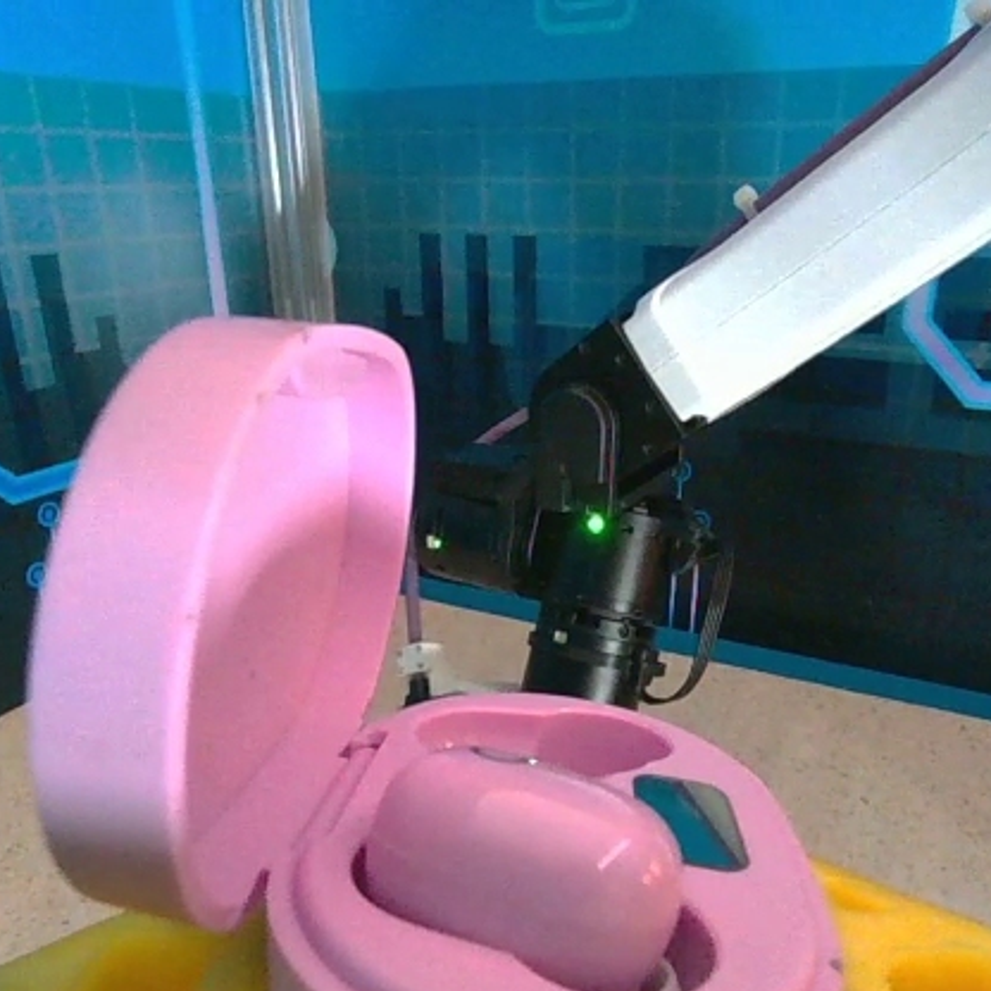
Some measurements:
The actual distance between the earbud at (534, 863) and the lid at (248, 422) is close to 3.0 centimetres.
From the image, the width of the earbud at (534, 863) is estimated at 1.2 centimetres.
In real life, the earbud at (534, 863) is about 2.0 centimetres long.
